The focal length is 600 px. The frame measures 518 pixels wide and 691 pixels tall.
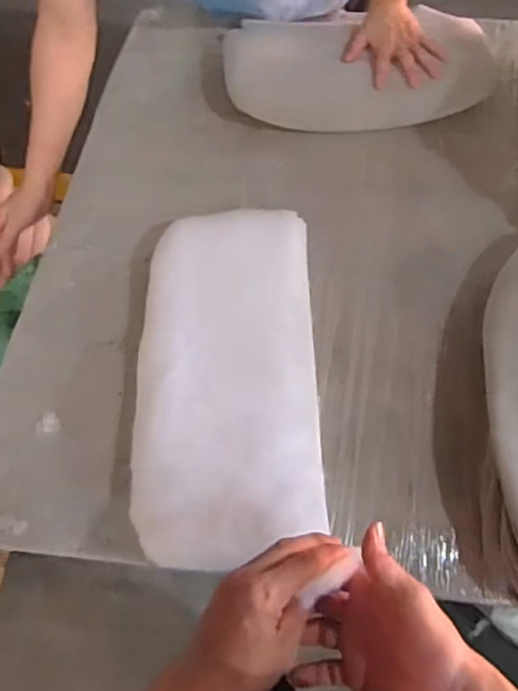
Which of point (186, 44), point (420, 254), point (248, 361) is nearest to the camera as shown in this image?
point (248, 361)

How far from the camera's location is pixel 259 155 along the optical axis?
0.979 m

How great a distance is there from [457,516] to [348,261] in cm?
37.6

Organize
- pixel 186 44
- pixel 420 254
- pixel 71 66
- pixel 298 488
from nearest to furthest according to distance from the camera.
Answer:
pixel 298 488
pixel 420 254
pixel 71 66
pixel 186 44

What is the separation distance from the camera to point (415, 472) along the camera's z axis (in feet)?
2.372

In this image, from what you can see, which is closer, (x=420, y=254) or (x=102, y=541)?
(x=102, y=541)

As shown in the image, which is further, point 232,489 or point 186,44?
point 186,44

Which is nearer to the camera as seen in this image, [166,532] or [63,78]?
[166,532]

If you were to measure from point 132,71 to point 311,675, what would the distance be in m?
1.029

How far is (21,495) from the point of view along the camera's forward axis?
2.470ft

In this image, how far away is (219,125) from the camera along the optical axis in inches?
39.89

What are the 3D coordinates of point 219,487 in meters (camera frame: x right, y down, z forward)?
(-0.042, 0.157, 0.687)

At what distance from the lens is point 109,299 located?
34.77 inches

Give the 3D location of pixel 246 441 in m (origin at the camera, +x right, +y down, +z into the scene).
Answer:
(-0.013, 0.109, 0.705)

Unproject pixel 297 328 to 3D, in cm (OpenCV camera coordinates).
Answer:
(5.1, -2.4, 77.9)

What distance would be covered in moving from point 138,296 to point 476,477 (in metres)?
0.516

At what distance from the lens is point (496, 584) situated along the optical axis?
667 millimetres

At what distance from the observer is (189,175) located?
978mm

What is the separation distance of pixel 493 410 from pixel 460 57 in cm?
61.3

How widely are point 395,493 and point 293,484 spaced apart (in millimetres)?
131

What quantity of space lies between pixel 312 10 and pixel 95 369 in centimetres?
77.0

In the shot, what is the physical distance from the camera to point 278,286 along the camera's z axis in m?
0.798

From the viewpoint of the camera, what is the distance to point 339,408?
2.514 ft
